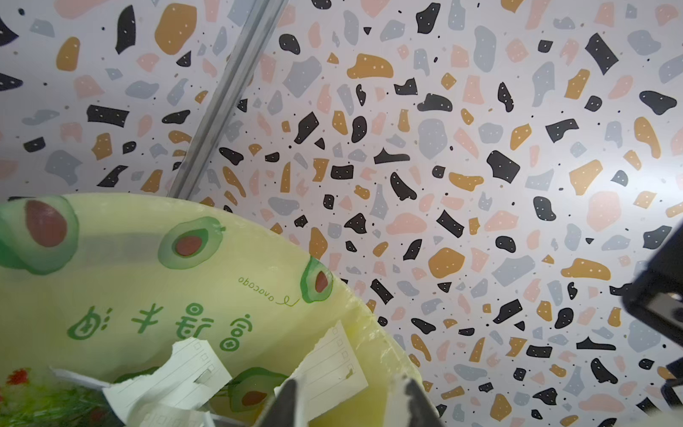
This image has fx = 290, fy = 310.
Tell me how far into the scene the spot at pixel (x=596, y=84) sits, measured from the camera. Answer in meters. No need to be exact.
approx. 0.41 m
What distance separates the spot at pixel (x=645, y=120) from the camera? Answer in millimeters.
approx. 406 mm
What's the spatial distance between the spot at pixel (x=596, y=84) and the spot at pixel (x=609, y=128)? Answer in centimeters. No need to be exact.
approx. 6 cm
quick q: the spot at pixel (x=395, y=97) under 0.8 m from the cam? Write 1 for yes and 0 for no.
1
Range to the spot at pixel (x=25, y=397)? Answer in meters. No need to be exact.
approx. 0.16 m
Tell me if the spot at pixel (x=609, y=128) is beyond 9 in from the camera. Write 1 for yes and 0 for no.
1
